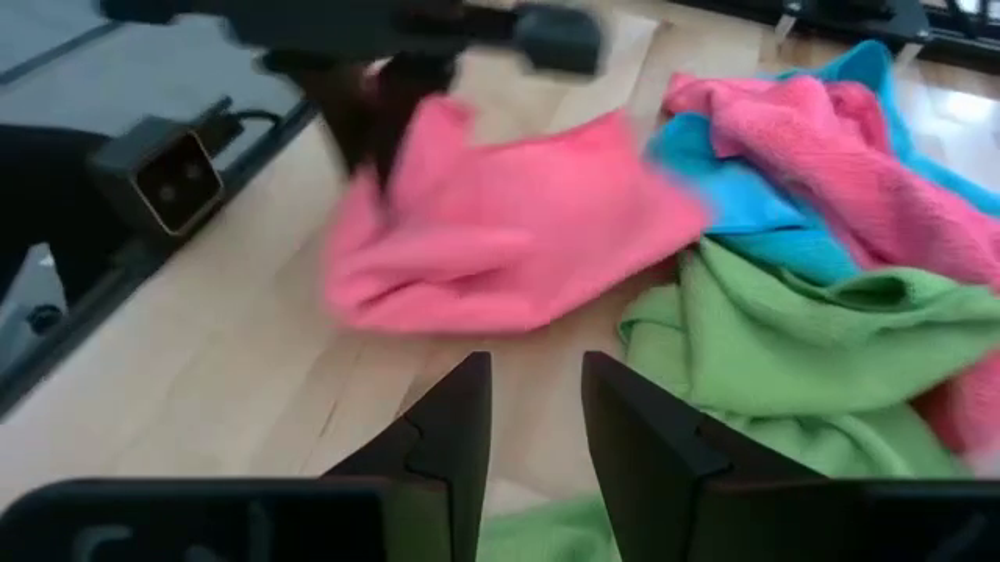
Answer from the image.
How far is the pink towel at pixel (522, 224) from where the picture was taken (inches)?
9.4 in
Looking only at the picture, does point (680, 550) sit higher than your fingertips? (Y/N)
N
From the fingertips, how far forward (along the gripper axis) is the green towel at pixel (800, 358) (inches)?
3.2 in
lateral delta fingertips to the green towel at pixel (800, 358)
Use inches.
right 4.4 in
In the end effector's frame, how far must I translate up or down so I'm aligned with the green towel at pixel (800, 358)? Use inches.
down 1.7 in
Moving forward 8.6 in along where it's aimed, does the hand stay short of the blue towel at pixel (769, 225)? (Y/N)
N
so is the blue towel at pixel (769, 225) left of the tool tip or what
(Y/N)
N
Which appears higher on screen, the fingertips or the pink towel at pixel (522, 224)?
the pink towel at pixel (522, 224)
